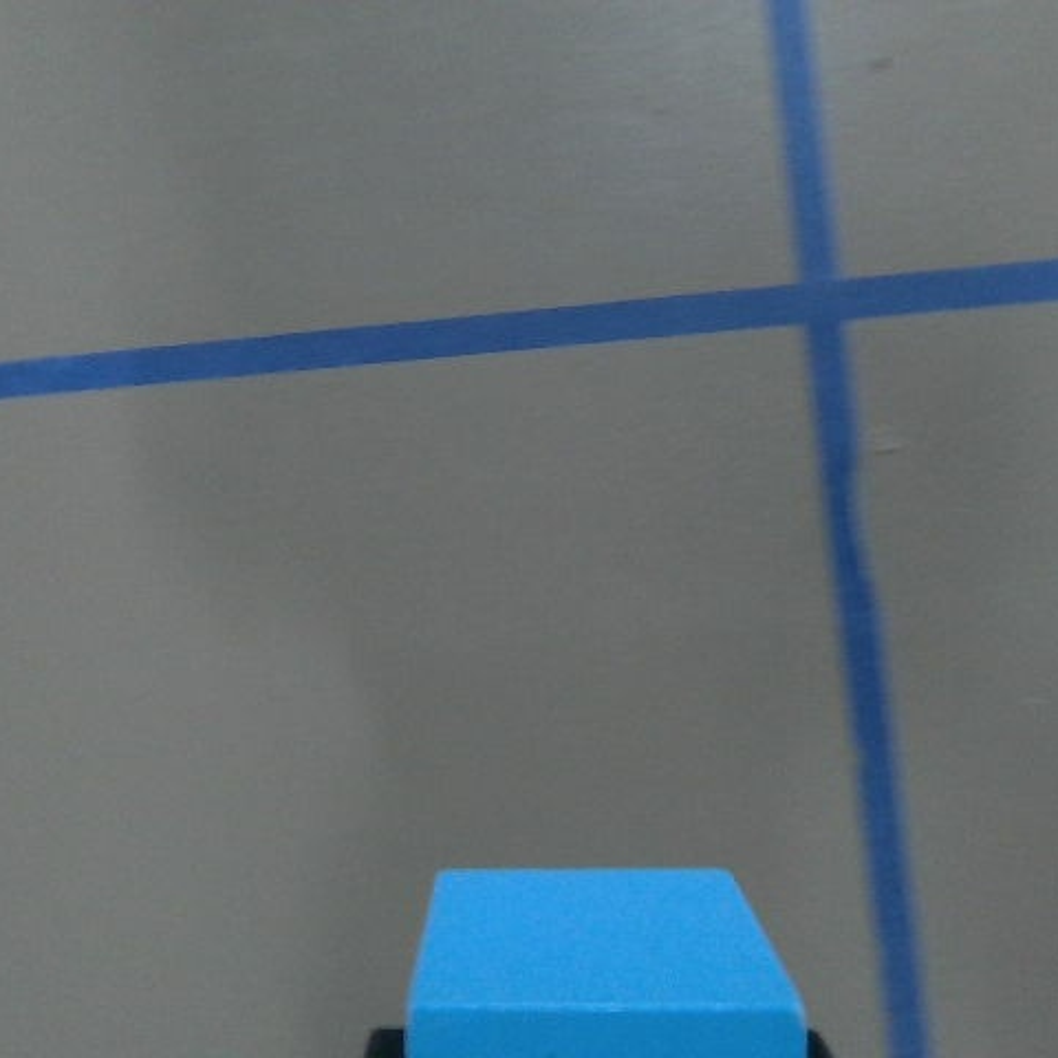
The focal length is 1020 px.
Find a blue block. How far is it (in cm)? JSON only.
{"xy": [541, 964], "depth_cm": 13.7}
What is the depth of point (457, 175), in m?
0.261
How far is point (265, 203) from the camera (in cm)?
26.7
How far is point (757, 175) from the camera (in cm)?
25.1
